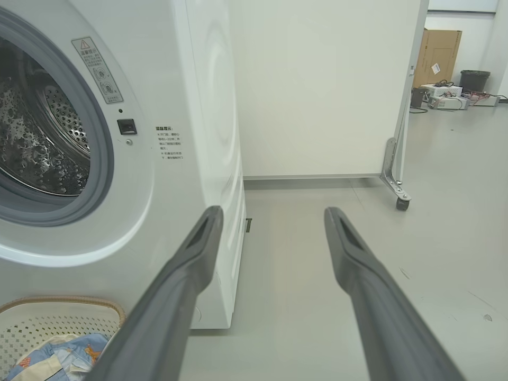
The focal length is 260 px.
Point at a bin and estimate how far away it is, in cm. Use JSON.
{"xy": [474, 80], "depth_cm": 254.8}
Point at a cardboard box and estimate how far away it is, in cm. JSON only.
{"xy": [435, 52], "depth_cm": 255.9}
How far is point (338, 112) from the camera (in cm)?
97.6
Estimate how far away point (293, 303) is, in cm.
64.6
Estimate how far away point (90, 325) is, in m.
0.516
